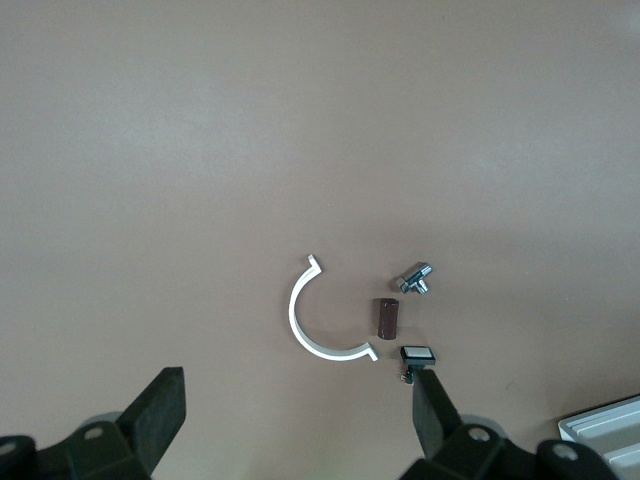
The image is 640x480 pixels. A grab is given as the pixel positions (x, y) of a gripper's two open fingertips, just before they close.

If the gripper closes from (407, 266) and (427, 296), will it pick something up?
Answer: Yes

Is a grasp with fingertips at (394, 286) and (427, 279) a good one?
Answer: Yes

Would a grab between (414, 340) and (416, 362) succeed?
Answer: Yes

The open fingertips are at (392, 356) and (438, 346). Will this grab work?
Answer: Yes

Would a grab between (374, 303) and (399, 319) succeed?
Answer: Yes

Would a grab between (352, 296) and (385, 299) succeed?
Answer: No

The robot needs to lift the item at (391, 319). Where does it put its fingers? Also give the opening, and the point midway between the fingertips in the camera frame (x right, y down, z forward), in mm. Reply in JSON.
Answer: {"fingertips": [[372, 316], [400, 317]], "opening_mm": 47, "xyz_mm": [103, 118, 629]}

